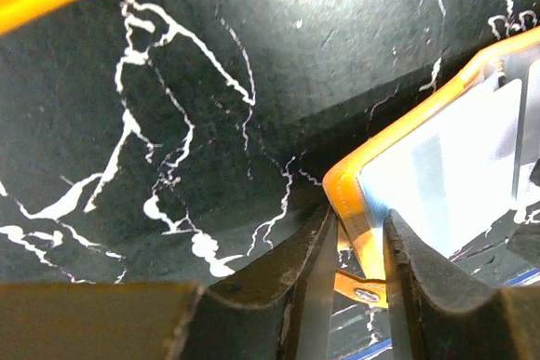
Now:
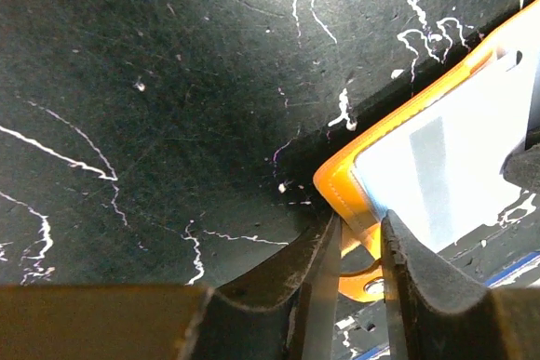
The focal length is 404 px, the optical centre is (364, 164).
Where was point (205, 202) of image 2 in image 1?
[309, 141]
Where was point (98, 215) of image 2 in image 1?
[229, 134]
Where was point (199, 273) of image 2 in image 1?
[282, 212]
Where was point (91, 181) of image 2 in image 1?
[236, 101]
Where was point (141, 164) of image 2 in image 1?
[275, 93]
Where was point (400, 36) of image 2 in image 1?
[490, 20]
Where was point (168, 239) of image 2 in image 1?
[271, 172]
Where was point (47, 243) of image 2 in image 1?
[184, 152]
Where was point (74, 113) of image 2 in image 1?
[246, 36]
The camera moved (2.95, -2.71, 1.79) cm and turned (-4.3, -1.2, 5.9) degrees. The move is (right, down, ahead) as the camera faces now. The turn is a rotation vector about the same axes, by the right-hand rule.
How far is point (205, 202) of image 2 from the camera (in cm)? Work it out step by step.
In image 1: (309, 141)
Lens distortion: small
With the camera's turn undone = (309, 141) rotated by (4.3, 1.2, -5.9) degrees = (314, 116)
Disparity in x = 314 − 205 = 109 px
Pixels from centre = 314 − 364 = -50 px
Depth = (focal length × move right − pixels from centre × move ahead) ÷ disparity = (404 × 2.95 − (-50) × 1.79) ÷ 109 = (1191.8 − (-89.5)) ÷ 109 = 1281.3 ÷ 109 = 11.8 cm
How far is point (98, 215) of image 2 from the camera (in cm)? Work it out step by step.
In image 1: (229, 134)
Lens distortion: small
With the camera's turn undone = (229, 134) rotated by (4.3, 1.2, -5.9) degrees = (233, 117)
Disparity in x = 233 − 98 = 135 px
Pixels from centre = 233 − 364 = -131 px
Depth = (focal length × move right − pixels from centre × move ahead) ÷ disparity = (404 × 2.95 − (-131) × 1.79) ÷ 135 = (1191.8 − (-234.49)) ÷ 135 = 1426.29 ÷ 135 = 10.6 cm
